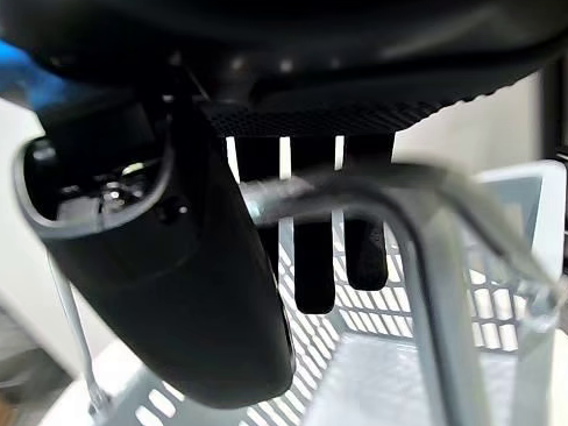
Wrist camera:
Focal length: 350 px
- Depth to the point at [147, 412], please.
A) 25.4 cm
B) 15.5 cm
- A
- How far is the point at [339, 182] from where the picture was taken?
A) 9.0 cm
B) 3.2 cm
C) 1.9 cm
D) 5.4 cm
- A
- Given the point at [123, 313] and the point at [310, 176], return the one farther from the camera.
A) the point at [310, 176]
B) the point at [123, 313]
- A
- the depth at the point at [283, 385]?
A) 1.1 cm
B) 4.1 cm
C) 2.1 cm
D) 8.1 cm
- D
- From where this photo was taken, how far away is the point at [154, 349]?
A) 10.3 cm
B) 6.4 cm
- B
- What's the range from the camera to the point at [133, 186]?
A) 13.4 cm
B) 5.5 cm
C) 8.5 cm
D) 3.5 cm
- B
